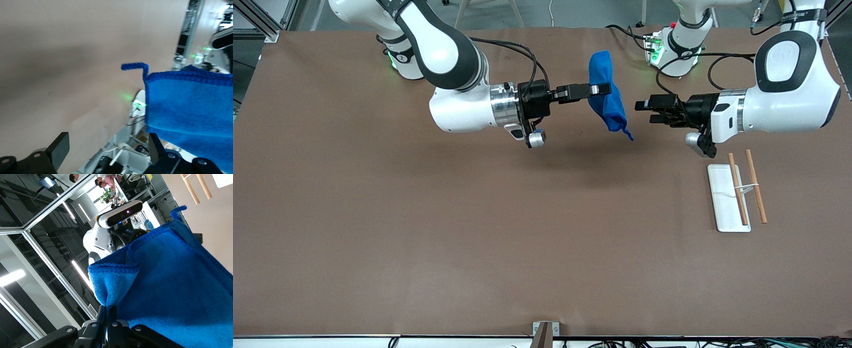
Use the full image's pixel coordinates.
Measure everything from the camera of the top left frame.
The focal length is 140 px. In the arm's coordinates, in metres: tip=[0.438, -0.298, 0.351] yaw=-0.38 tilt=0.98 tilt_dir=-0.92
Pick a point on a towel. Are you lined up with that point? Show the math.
Towel: at (189, 105)
Where the gripper would land, going straight down: (2, 71)
Error right in the image: about 0.072 m
Error up in the image: about 0.036 m (measured parallel to the ground, though from here the point appears below the landing spot)
Image right, in the arm's axes = (cos(yaw), sin(yaw)) = (cos(-0.38), sin(-0.38)) = (0.929, -0.371)
Image up, in the arm's axes = (-sin(yaw), cos(yaw)) = (0.371, 0.929)
Move = error right * image right + error up * image up = 0.072 * (0.929, -0.371) + 0.036 * (0.371, 0.929) = (0.080, 0.007) m
Target = tip + move = (0.438, -0.298) + (0.080, 0.007) = (0.518, -0.291) m
Length of the move = sqrt(0.080^2 + 0.007^2) = 0.080 m
Lined up (within 0.02 m)? 0.080 >= 0.02, so no
